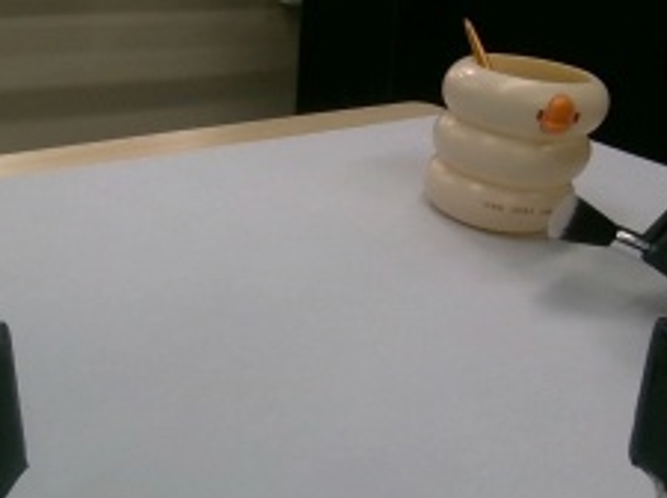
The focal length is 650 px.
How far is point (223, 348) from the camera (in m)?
0.30
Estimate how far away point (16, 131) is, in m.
1.52
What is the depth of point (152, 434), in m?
0.24
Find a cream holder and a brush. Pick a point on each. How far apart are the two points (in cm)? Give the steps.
Cream holder: pixel (529, 105), depth ≈ 37.8 cm
Brush: pixel (582, 223), depth ≈ 34.5 cm
Gap across the image ≈ 7.6 cm
Depth gap = 37.8 − 34.5 = 3.3 cm
Distance = √(gap across the image² + depth gap²) = √(7.6² + 3.3²) = 8.3 cm
